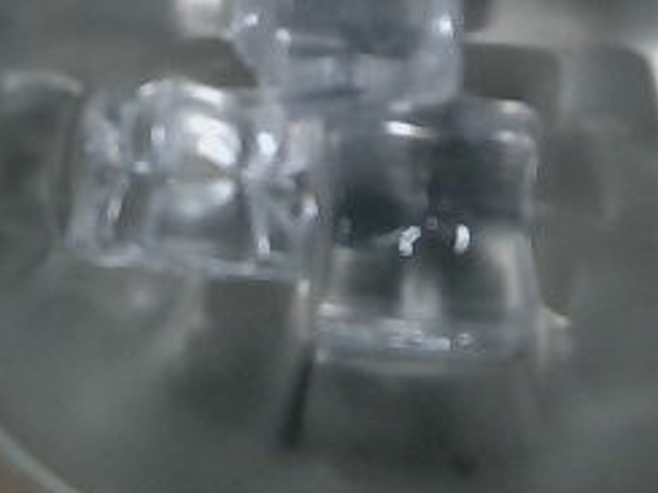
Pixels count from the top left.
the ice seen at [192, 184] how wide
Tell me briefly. Measured across, the ice seen at [192, 184] comes to 2.1 centimeters.
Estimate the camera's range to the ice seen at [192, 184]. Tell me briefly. In camera coordinates, the ice seen at [192, 184] has a depth of 11.0 centimeters.
